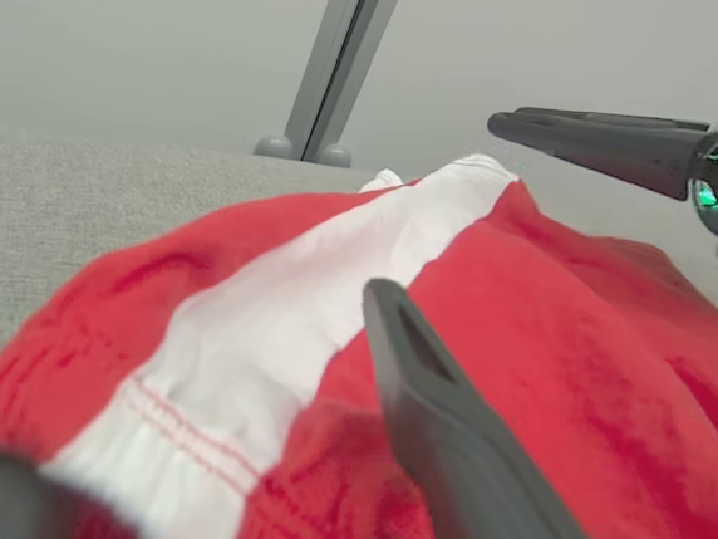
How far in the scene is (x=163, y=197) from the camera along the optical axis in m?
0.27

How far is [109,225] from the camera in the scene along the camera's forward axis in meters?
0.23

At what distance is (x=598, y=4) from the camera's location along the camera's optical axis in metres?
0.67

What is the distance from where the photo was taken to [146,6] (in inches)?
20.75

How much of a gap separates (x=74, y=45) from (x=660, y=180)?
48.9 cm

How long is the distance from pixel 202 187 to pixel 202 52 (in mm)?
338

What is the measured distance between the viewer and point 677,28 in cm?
72.7

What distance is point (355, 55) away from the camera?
2.074 ft

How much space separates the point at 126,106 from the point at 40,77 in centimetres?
8.2

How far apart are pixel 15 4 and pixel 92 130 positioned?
0.438ft

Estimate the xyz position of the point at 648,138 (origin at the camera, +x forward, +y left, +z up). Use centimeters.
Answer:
(26.4, -11.5, 5.3)

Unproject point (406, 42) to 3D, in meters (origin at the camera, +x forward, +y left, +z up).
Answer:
(0.635, -0.048, 0.231)

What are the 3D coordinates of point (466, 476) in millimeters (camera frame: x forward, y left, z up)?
(72, -12, -23)

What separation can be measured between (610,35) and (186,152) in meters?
0.57

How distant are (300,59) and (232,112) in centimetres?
8.6

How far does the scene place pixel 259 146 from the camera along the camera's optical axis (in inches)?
25.69

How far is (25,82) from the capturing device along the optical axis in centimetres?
53.3

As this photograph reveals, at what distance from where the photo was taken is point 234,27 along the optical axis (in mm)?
566
